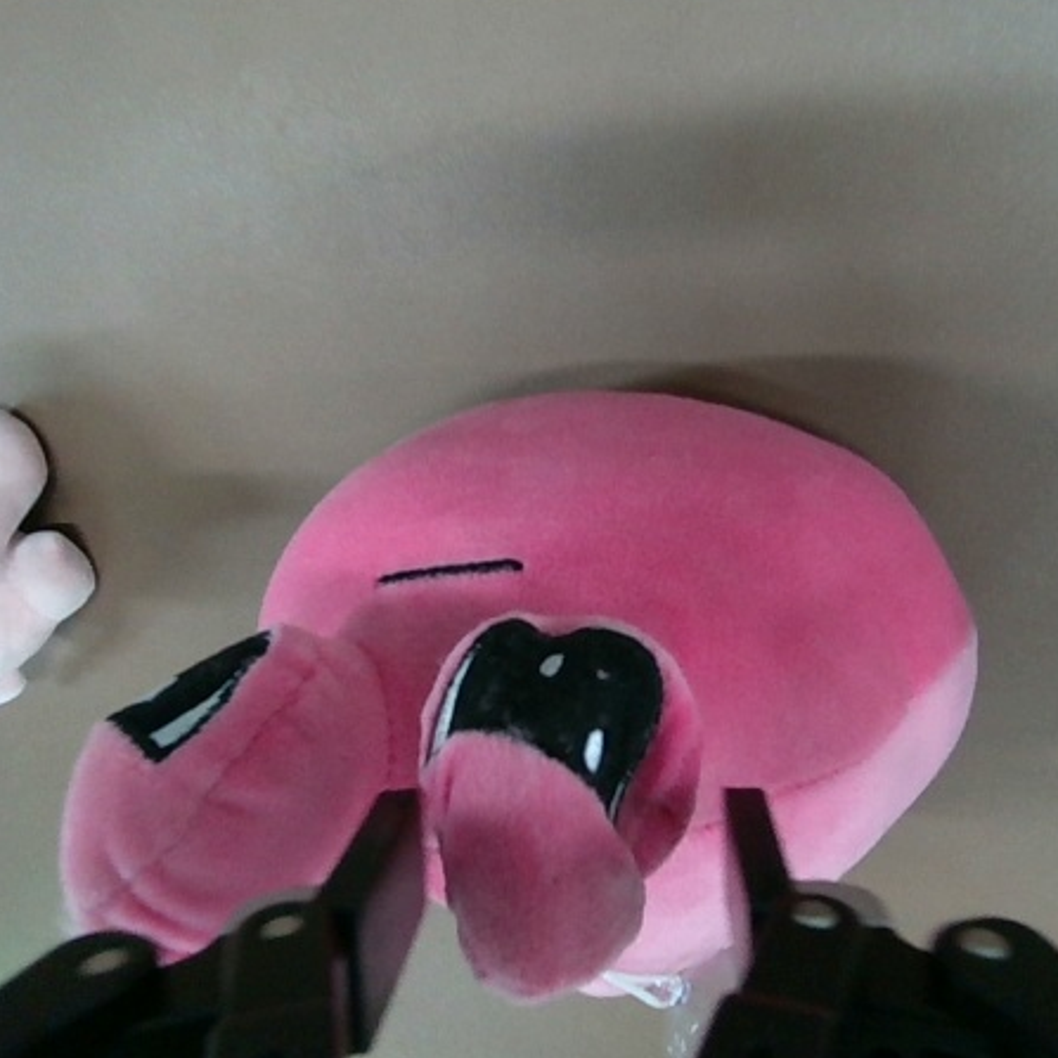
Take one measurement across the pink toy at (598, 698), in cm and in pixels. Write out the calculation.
Actual span ≈ 16.4 cm
Endpoints: (228, 651), (953, 744)
Span in the image = √((953 - 228)² + (744 - 651)²) = 731 px
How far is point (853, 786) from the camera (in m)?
0.190
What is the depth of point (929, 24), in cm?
22.8
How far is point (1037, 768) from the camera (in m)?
0.291
